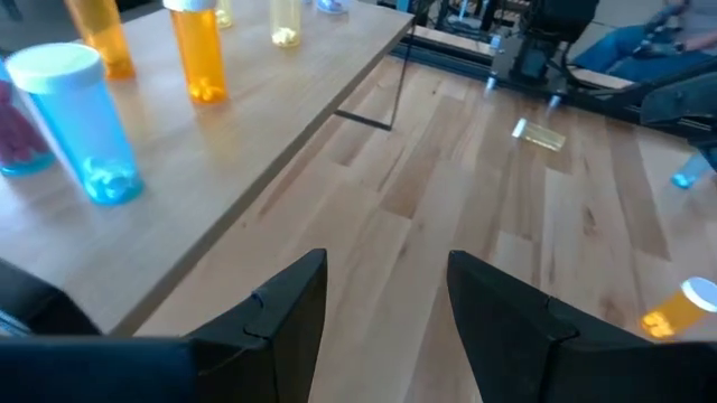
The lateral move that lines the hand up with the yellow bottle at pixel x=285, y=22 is 7.2 centimetres left.
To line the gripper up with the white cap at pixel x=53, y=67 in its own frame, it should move 11.7 centimetres left and 5.7 centimetres up.
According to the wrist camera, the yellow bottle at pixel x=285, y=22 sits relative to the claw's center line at 9.4 centimetres up.
